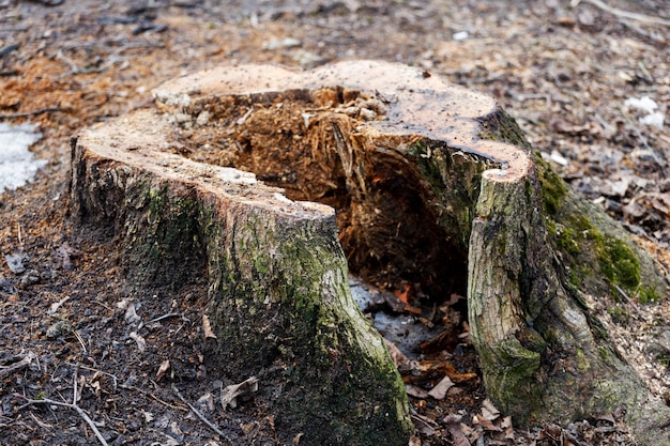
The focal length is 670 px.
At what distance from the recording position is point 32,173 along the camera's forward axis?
4.58 m

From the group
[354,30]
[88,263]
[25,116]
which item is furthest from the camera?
[354,30]

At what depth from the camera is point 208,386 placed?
2.91 meters

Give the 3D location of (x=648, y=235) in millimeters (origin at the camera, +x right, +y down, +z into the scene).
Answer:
(2098, 86, 4477)

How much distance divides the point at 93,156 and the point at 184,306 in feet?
2.85

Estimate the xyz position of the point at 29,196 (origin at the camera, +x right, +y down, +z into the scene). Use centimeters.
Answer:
(-188, -16, 411)

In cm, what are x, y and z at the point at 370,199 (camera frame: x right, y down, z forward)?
(20, -13, 371)

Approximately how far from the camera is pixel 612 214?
4.73 meters

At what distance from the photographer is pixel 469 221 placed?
3.26 meters

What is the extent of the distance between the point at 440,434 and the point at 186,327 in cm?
126

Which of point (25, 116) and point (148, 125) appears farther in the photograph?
point (25, 116)

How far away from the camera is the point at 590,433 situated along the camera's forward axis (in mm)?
3088

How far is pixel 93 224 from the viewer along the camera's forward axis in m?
3.42

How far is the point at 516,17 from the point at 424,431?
238 inches

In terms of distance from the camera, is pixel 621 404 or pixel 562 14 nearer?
pixel 621 404

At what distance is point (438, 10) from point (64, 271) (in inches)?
236

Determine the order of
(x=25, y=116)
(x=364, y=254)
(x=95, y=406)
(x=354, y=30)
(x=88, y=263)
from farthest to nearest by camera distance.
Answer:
1. (x=354, y=30)
2. (x=25, y=116)
3. (x=364, y=254)
4. (x=88, y=263)
5. (x=95, y=406)

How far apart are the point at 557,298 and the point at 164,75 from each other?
4.42 metres

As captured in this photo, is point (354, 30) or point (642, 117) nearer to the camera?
point (642, 117)

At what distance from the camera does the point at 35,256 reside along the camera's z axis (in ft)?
11.2

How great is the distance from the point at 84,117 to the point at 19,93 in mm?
658

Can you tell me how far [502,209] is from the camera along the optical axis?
9.30ft

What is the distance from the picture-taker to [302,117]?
3721 mm
